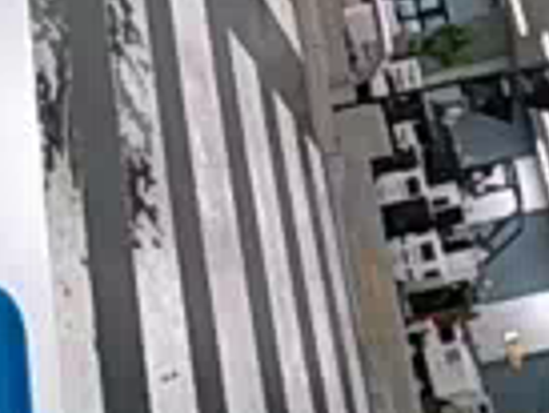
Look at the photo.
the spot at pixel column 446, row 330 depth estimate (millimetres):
9464
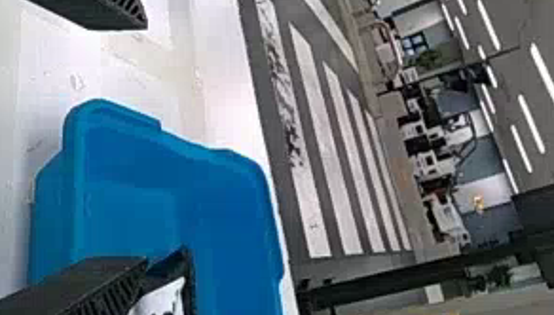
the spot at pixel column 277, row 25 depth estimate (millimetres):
3588
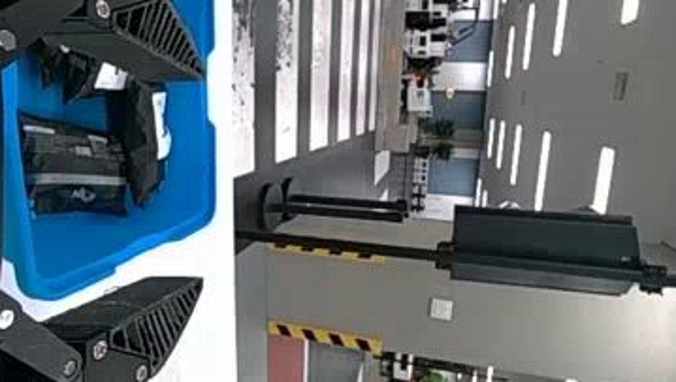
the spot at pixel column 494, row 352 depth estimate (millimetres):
2489
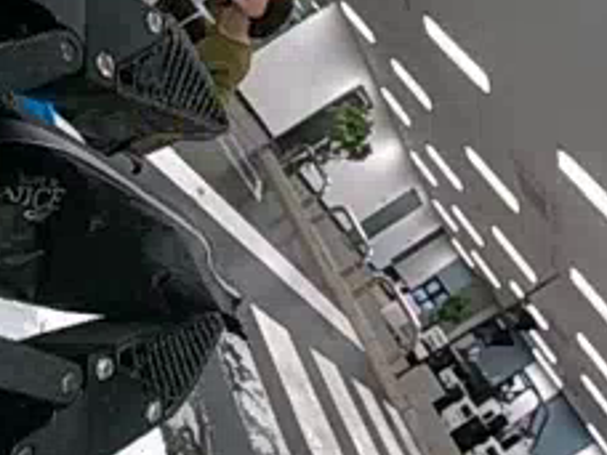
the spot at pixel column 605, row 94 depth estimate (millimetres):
3517
